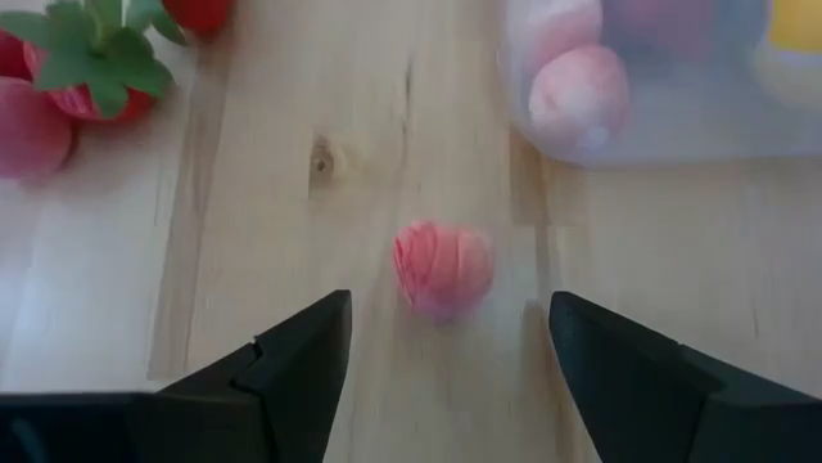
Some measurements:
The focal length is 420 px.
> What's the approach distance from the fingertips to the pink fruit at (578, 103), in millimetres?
19 mm.
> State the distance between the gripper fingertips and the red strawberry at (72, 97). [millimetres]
126 mm.
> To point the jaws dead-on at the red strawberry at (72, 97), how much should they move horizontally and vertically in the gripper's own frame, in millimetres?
Left by 110 mm; up by 52 mm.
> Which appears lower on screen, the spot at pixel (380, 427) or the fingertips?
The spot at pixel (380, 427).
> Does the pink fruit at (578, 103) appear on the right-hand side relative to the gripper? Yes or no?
Yes.
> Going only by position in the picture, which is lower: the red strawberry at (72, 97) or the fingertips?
The fingertips.
